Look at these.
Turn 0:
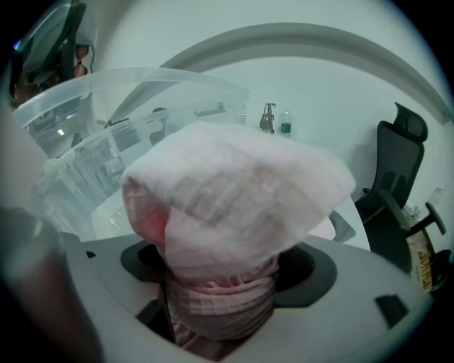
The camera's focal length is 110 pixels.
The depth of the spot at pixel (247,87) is 23.0 in.
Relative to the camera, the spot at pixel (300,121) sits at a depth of 22.5 in.
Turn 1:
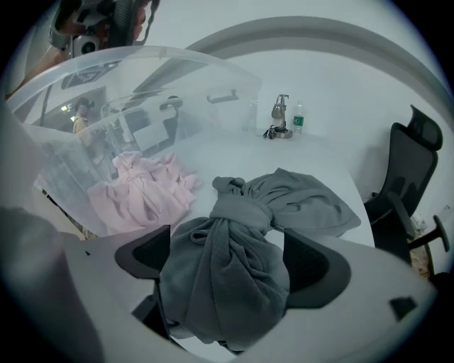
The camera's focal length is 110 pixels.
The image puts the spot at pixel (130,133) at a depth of 14.0 in.
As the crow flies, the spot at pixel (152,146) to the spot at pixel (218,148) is 13.5 in.
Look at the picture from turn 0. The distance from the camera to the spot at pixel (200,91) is 24.7 in.
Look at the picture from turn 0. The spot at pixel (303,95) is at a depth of 18.6 in.
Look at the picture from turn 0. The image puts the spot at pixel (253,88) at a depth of 22.8 in.
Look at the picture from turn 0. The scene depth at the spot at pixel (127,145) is 13.7 in.
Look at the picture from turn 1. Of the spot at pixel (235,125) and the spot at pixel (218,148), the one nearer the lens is the spot at pixel (218,148).
